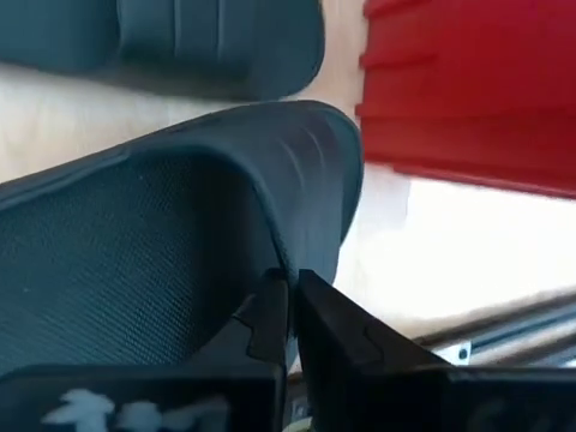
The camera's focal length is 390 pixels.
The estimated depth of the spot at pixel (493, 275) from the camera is 0.390 metres.
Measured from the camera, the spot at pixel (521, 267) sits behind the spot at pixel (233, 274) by 0.266 metres.
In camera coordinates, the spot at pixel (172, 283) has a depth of 0.137 metres.
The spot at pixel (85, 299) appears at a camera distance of 0.133 metres.
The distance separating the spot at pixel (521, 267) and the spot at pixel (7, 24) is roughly 0.453 metres.
